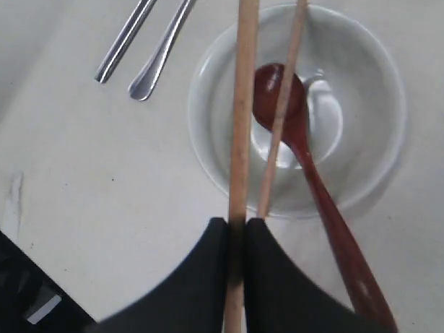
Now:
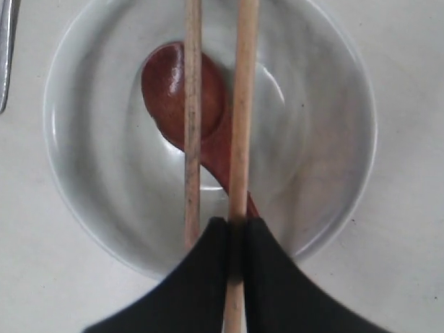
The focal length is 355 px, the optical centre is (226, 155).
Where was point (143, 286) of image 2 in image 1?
hidden
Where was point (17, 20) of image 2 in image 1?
[174, 45]
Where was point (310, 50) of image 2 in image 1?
[366, 73]
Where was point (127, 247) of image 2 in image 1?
[220, 179]
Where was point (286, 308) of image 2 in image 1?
on the gripper
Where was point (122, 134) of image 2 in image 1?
[227, 118]
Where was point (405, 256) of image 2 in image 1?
[429, 253]
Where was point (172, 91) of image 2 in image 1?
[269, 90]
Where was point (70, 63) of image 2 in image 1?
[215, 58]
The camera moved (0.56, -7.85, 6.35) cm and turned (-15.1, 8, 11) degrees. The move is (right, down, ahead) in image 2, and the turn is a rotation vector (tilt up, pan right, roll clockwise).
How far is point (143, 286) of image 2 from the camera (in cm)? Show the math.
Match in image 1: hidden, so can't triangulate
Estimated depth ~ 22.0 cm
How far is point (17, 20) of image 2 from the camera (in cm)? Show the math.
Match in image 1: (174, 45)
Lens distortion: small
Corrected for the turn = (174, 45) rotated by (15.1, -8, -11) degrees = (78, -56)
Shift in y = -56 - 20 = -76 px
Pixels from centre = -56 - 155 = -211 px
Depth = (focal length * move down - pixels from centre * move ahead) / shift = (355 * (-7.85) - (-211) * 6.35) / (-76) = (-2786.75 - (-1339.85)) / (-76) = -1446.9 / (-76) = 19.0 cm
